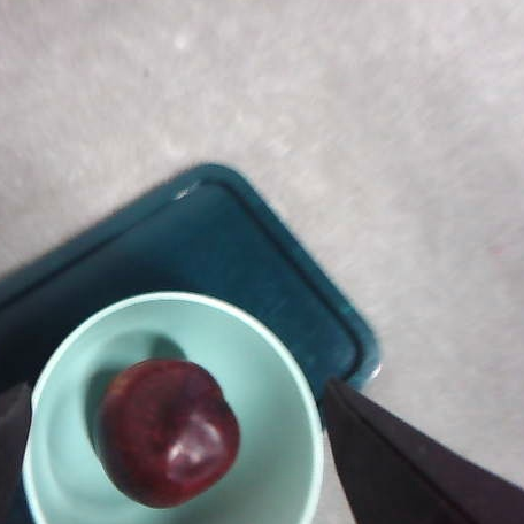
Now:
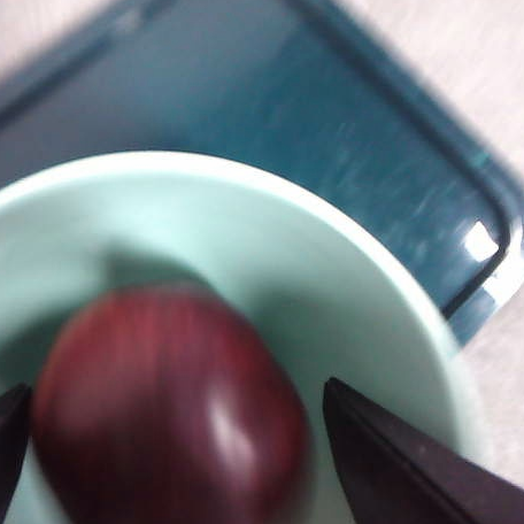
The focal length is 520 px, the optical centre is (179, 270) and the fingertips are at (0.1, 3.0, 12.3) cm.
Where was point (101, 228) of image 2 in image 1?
[148, 326]
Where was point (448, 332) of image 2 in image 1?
[318, 415]
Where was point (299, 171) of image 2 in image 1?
[245, 305]
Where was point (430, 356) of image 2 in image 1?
[307, 428]
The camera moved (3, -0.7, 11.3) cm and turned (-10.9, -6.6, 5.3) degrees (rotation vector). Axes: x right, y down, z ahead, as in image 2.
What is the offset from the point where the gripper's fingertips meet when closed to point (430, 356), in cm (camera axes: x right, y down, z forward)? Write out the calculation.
In image 1: (307, 428)
Lens distortion: small
Corrected for the turn = (307, 428) rotated by (10.9, 6.6, -5.3) degrees = (376, 313)
Shift in x = 376 - 430 = -54 px
Pixels from centre = 376 - 179 = 197 px
Depth = (focal length * move right - pixels from centre * move ahead) / shift = (520 * 3 - 197 * 11.3) / (-54) = (1560 - 2226.1) / (-54) = -666.1 / (-54) = 12.3 cm
Right of the camera = (x - centre x) * depth / focal length = (430 - 179) * 12.3 / 520 = 5.9 cm
Down from the camera = (y - centre y) * depth / focal length = (356 - 270) * 12.3 / 520 = 2.0 cm
Offset = (right, down, depth) - fingertips = (5.9, 2.0, 12.3) - (0.1, 3.0, 12.3) = (5.8, -1.0, 0.0) cm
Between the fingers? no
